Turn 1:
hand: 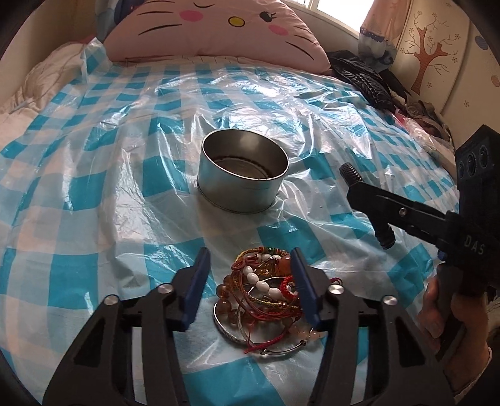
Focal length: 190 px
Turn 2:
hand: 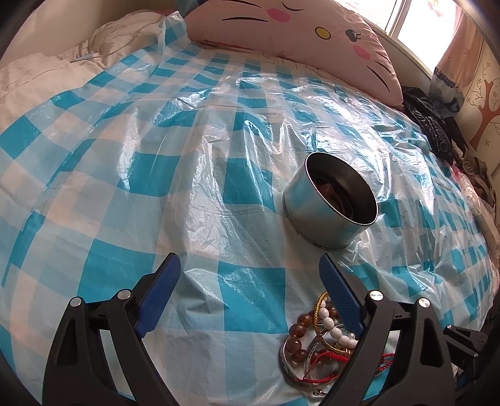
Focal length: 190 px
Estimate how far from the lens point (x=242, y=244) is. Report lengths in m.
Approx. 0.157 metres
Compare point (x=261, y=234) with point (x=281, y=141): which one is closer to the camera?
Point (x=261, y=234)
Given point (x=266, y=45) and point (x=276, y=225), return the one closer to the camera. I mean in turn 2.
Point (x=276, y=225)
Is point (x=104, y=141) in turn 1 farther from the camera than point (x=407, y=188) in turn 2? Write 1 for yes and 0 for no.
0
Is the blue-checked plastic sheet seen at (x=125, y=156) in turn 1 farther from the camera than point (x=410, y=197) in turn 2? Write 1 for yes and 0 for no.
0
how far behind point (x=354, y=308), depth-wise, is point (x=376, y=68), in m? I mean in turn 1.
Approx. 0.869 metres
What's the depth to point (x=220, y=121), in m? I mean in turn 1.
Approx. 0.308 metres
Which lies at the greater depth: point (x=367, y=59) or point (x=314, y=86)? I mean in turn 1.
Point (x=367, y=59)
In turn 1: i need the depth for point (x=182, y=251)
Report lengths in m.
Approx. 0.158 metres
